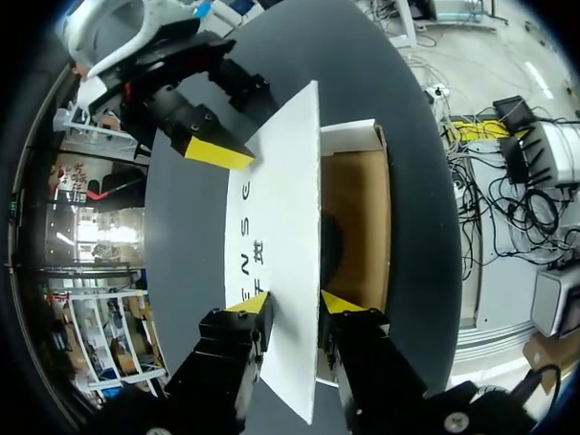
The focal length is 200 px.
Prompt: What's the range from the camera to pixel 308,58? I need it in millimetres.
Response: Somewhere near 210 millimetres.

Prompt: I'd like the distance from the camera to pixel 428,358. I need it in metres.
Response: Around 0.112 metres.

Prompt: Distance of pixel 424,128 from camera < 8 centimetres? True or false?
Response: false

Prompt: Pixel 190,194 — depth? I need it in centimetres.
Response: That's 33.4 centimetres.

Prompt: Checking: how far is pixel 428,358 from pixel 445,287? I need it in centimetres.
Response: It comes to 6.8 centimetres.

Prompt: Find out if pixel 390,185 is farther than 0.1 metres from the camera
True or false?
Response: true

